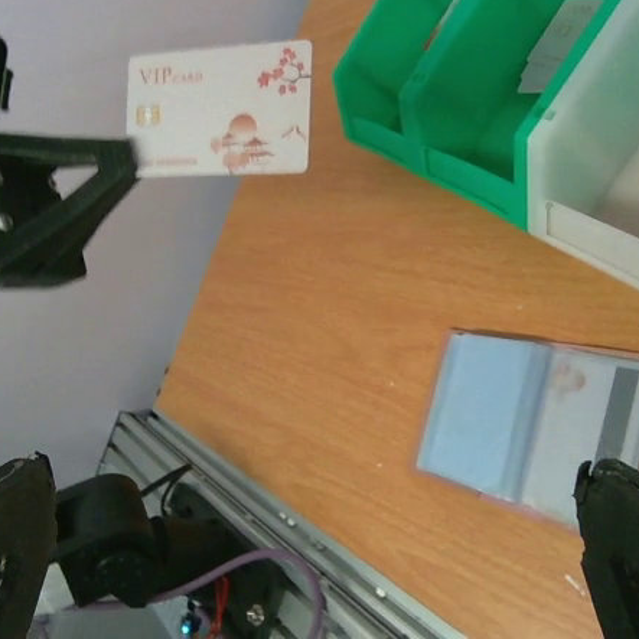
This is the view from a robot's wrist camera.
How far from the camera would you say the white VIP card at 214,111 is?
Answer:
Around 23.7 centimeters.
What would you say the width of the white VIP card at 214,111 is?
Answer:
Around 5.3 centimeters.
